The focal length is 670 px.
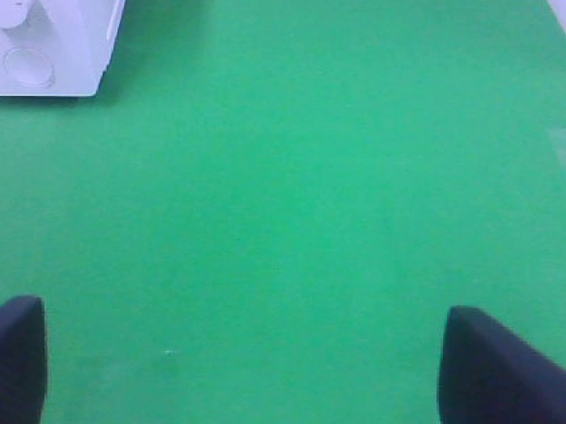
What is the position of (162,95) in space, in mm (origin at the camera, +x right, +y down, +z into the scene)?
(-96, -93, 529)

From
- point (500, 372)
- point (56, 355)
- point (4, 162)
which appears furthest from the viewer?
point (4, 162)

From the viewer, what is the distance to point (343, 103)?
530mm

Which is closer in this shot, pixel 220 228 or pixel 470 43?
pixel 220 228

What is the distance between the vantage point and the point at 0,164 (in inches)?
18.73

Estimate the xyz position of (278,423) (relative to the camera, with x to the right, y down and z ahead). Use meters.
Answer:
(-0.002, 0.112, 0.368)

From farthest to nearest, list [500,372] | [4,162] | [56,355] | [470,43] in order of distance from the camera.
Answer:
[470,43]
[4,162]
[56,355]
[500,372]

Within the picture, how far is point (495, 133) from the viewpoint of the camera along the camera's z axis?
51.7 centimetres

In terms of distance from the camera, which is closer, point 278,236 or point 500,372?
point 500,372

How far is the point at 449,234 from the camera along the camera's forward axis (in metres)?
0.454

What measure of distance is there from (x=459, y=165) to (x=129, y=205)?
237 mm

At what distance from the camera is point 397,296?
42.2 centimetres

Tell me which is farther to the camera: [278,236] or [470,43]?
[470,43]

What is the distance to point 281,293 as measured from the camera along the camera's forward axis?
41.8 cm

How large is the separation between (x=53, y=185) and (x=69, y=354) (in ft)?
0.432

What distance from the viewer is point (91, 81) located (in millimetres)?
494

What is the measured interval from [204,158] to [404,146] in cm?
14.8

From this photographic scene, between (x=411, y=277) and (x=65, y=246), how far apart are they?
0.221 metres

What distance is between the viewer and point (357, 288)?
16.68 inches

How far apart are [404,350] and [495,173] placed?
0.163 meters

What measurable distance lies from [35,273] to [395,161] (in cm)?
25.8

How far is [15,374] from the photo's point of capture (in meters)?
0.100

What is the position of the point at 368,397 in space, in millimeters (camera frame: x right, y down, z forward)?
(46, 101, 379)
